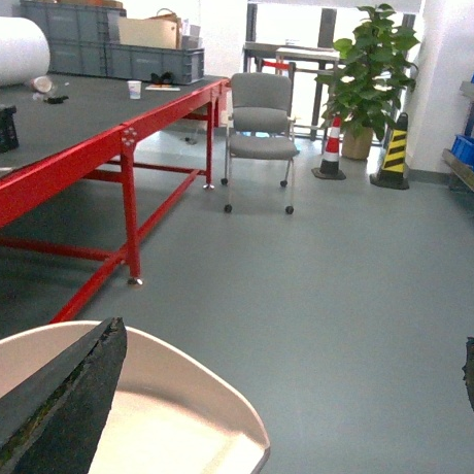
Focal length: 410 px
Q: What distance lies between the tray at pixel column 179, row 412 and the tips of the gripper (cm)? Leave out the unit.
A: 22.0
